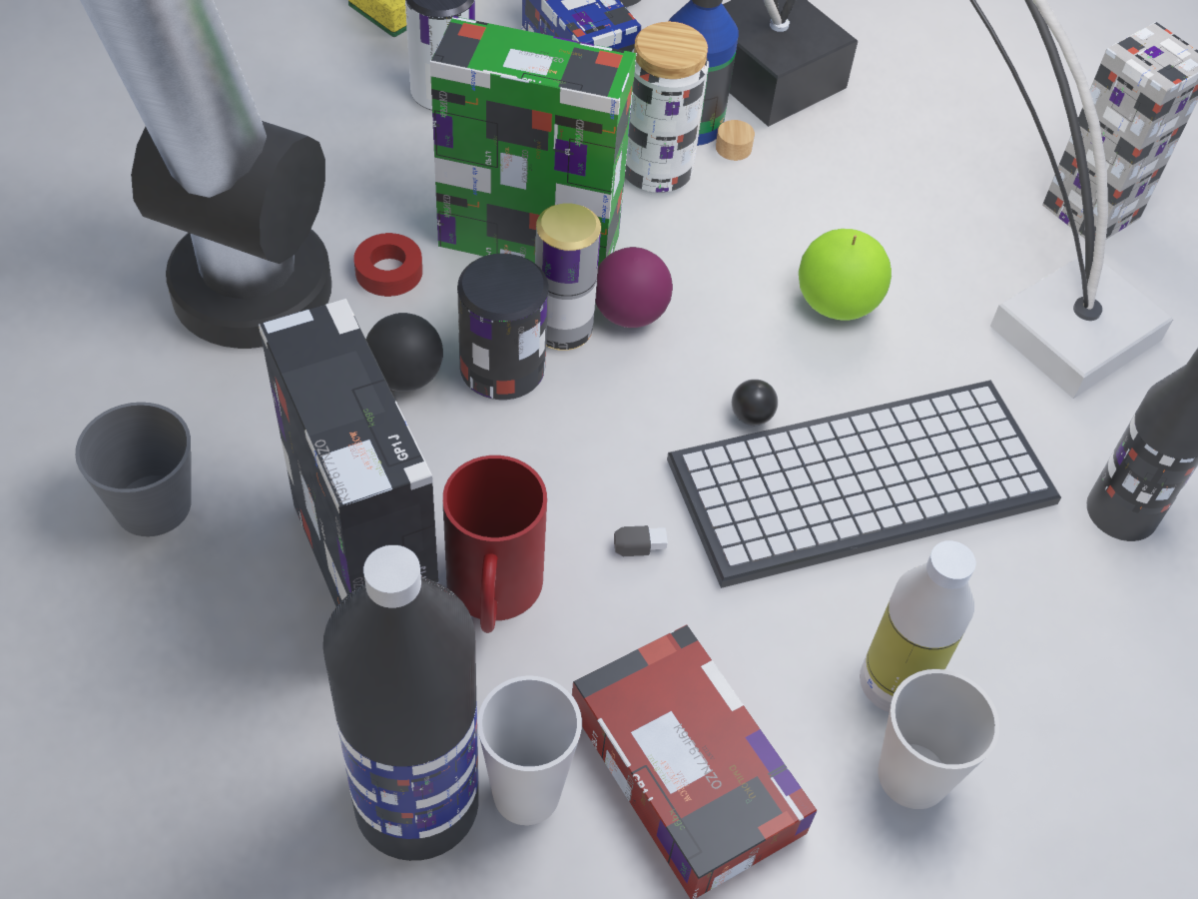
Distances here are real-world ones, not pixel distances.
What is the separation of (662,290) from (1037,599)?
1.326ft

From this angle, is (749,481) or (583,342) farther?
(583,342)

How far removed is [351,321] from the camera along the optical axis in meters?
1.008

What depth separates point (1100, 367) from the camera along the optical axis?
1.277 m

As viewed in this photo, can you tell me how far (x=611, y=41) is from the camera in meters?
1.454

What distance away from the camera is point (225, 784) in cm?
103.9

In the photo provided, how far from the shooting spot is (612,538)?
1.180 m

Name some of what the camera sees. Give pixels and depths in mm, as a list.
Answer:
- bottle (405, 707): 827 mm

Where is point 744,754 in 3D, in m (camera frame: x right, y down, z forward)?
(0.102, 0.213, 1.027)

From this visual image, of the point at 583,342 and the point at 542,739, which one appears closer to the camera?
the point at 542,739

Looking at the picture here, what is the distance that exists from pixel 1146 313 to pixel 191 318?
84.2 cm

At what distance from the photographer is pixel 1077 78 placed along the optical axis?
3.963ft

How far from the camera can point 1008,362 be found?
1.316m

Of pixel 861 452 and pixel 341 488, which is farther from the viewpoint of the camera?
pixel 861 452

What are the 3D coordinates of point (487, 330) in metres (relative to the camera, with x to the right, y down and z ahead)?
(-0.090, -0.096, 1.182)

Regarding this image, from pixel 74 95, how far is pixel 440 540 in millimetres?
644

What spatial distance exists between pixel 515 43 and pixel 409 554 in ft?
1.866

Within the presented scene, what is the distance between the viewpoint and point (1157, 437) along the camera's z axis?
1109 millimetres
